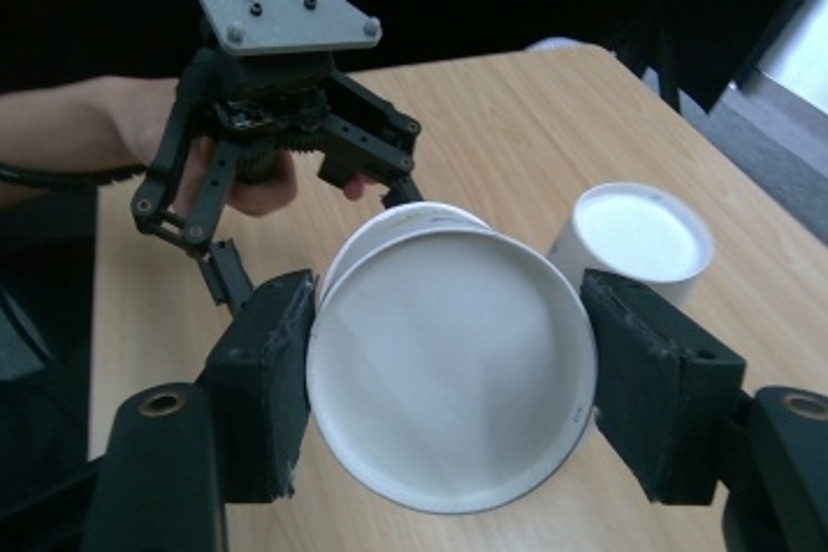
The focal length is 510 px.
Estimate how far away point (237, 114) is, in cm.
21.9
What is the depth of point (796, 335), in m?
0.381
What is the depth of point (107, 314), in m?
0.367
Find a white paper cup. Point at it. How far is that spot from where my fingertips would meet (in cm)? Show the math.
Where the fingertips would meet: at (442, 307), depth ≈ 11.2 cm
White paper cup: at (634, 235), depth ≈ 19.8 cm
Forward = object depth - fingertip depth = 19.8 - 11.2 = 8.6 cm
Right of the fingertips ≈ 8.3 cm
Down from the fingertips ≈ -2.3 cm
Distance = sqrt(forward^2 + right^2 + down^2) = sqrt(8.6^2 + 8.3^2 + (-2.3)^2) = 12.2 cm
